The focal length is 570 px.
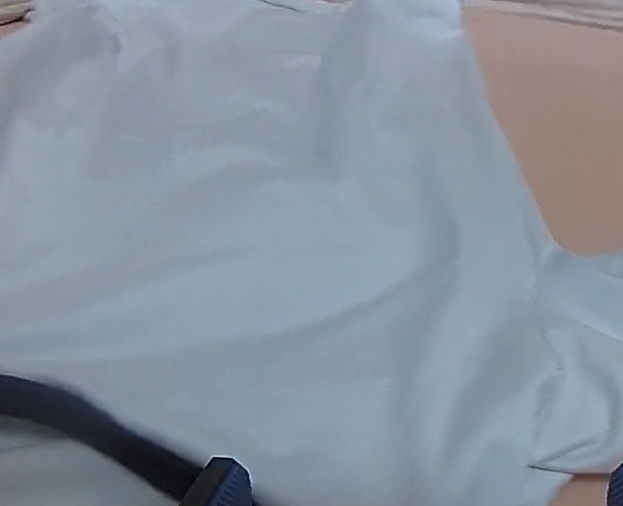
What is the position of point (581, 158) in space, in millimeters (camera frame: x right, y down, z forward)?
(150, -57, 297)

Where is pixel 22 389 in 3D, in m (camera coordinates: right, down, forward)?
(-0.089, 0.038, 0.155)

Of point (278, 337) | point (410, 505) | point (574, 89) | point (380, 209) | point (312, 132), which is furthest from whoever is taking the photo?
point (574, 89)

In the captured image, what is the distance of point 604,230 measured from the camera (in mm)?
252

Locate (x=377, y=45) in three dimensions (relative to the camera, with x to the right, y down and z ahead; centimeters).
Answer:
(3.6, -12.9, 33.8)

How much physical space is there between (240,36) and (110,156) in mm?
164

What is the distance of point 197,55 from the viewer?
13.98 inches

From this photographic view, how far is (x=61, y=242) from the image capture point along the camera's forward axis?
21.4cm

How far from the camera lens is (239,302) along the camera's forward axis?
0.186 meters

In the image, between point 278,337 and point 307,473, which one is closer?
point 307,473

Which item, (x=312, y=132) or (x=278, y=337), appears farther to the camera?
(x=312, y=132)

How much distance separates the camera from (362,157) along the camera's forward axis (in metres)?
0.257

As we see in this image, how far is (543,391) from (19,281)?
0.188 metres

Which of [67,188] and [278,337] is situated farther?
[67,188]

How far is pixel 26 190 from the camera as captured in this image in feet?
0.779

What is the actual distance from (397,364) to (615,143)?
0.239 metres

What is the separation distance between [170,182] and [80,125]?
0.251 ft

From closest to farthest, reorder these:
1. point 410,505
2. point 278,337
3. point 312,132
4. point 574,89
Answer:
point 410,505 < point 278,337 < point 312,132 < point 574,89

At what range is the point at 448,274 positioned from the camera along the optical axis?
198 millimetres

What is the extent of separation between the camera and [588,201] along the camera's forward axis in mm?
268

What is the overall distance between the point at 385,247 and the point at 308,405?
0.074m

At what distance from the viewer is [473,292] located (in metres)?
0.193

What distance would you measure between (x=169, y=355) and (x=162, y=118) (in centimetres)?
16.1
